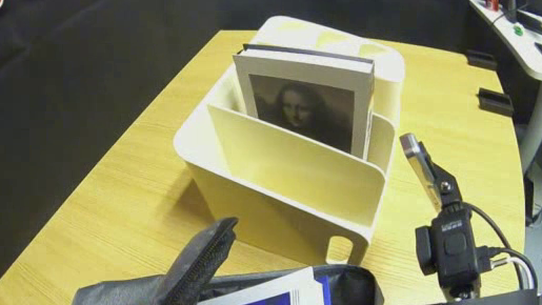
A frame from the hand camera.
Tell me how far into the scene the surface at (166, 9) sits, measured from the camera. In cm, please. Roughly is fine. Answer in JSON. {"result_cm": 66}
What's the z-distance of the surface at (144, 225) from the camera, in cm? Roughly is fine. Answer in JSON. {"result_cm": 51}
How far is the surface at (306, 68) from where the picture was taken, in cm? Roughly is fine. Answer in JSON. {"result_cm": 37}
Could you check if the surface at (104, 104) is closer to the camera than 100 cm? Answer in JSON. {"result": true}
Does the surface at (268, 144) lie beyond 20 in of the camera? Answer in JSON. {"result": false}
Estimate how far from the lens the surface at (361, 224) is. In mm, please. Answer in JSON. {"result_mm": 472}
